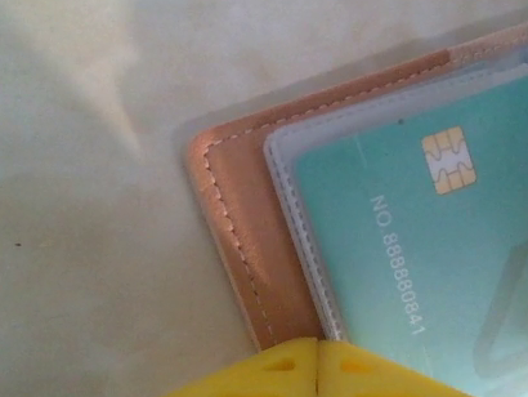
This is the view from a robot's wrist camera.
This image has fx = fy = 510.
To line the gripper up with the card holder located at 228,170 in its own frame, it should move 1.6 cm to the left and 3.3 cm up.
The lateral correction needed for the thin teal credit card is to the right.
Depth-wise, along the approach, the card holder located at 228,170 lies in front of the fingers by 1.4 cm.
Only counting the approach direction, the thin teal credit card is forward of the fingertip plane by 1.3 cm.
